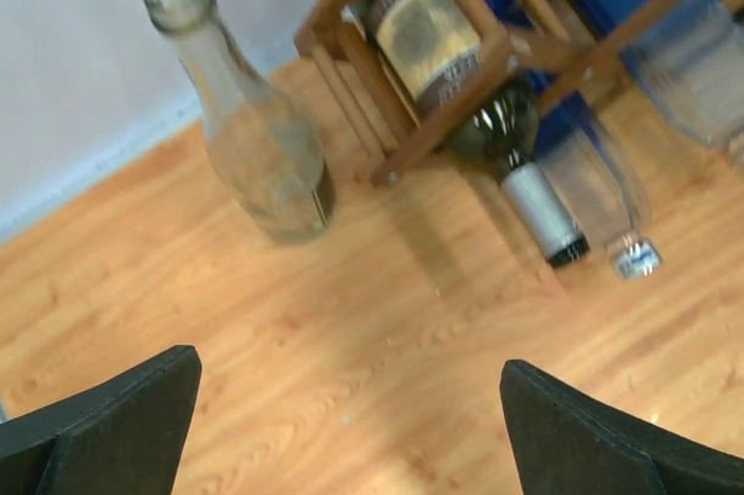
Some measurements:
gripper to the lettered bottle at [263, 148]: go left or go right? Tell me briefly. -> My answer: left.
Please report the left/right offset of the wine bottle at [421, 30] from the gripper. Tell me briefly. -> Probably 4.2 cm to the right.
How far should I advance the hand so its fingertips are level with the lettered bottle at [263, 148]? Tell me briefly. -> 21.9 cm.
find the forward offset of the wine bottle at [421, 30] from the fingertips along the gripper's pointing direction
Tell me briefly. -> Still 27.2 cm.
